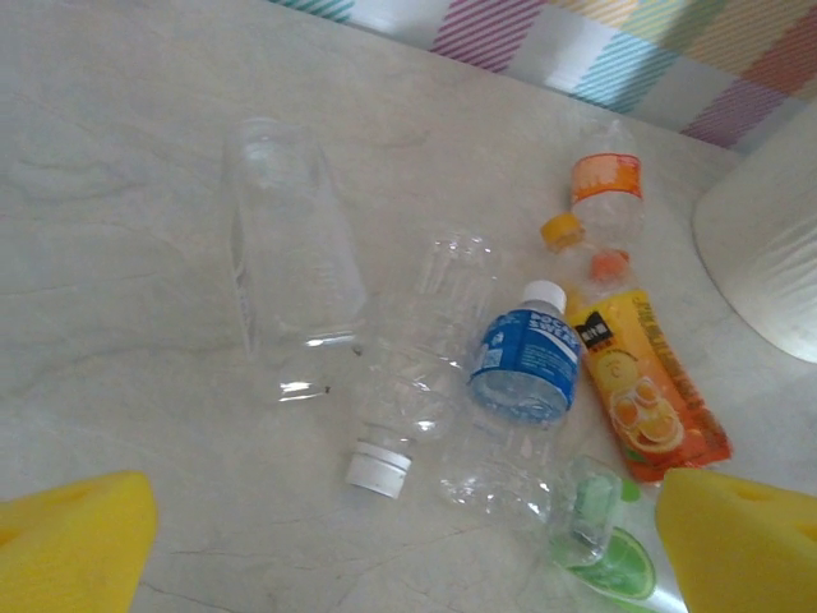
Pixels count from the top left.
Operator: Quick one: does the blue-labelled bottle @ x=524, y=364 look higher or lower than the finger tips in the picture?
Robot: Higher
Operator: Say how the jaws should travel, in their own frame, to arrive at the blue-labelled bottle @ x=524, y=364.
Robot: Right: 0.070 m, down: 0.083 m and forward: 0.177 m
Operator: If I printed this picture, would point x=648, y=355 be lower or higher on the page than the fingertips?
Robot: Higher
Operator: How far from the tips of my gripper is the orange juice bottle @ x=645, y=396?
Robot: About 0.282 m
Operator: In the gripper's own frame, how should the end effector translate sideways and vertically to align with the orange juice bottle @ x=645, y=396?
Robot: Right: 0.159 m and down: 0.122 m
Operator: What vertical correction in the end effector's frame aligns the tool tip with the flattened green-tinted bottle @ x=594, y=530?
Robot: Down: 0.147 m
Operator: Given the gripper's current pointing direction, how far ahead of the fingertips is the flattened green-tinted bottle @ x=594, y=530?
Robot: About 0.116 m
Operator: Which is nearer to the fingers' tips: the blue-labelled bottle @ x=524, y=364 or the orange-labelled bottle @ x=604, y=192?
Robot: The blue-labelled bottle
